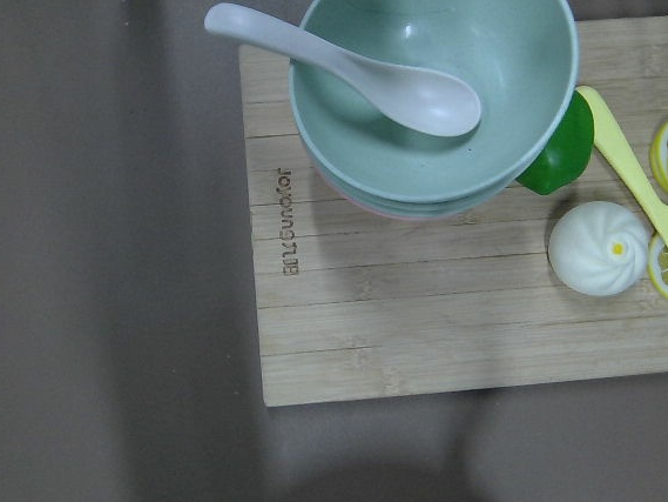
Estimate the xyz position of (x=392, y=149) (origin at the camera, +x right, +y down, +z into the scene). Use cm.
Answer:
(3.3, -5.6, 30.2)

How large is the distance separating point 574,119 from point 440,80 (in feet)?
0.28

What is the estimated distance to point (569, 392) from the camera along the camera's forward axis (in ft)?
1.19

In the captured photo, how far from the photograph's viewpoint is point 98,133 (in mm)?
368

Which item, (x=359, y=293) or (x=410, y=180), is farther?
(x=359, y=293)

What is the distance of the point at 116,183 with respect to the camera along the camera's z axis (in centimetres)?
36.7

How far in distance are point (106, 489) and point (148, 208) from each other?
7.37 inches

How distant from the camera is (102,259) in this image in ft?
1.20

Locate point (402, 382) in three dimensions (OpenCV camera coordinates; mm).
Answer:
(45, 86, 357)

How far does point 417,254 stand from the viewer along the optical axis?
0.36 metres

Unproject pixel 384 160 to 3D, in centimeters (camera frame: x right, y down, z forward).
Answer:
(2.8, -5.0, 29.6)

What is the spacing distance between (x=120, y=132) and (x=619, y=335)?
36.2 centimetres

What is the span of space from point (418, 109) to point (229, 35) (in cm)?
10.5

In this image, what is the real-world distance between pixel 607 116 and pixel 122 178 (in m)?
0.33

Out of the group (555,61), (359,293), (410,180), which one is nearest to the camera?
(555,61)

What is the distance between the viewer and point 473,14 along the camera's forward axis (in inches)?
11.25

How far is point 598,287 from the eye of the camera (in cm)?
33.3

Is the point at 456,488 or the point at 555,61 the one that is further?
the point at 456,488

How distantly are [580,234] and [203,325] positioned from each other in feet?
0.81

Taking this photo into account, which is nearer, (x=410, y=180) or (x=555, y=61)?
(x=555, y=61)

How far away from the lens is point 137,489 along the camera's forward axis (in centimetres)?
36.3

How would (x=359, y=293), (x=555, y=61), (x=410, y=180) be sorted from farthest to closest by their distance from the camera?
1. (x=359, y=293)
2. (x=410, y=180)
3. (x=555, y=61)

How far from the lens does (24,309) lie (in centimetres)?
36.6
